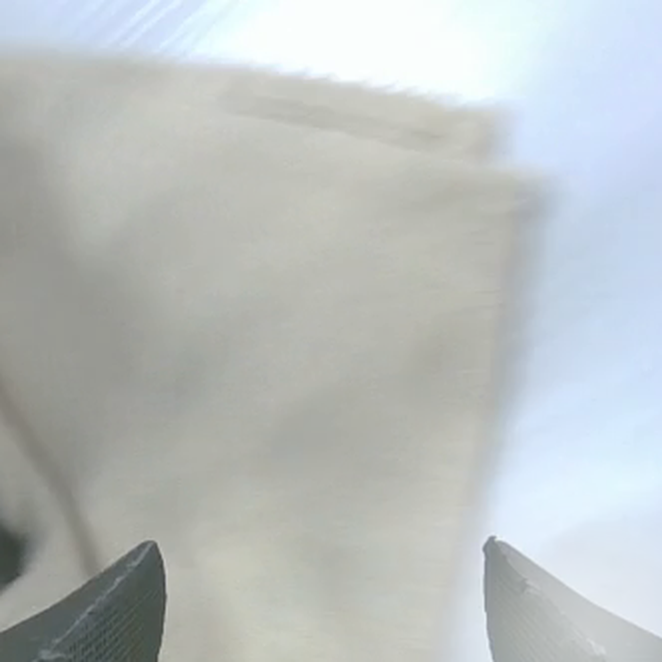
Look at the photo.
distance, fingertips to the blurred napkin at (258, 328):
6.5 centimeters
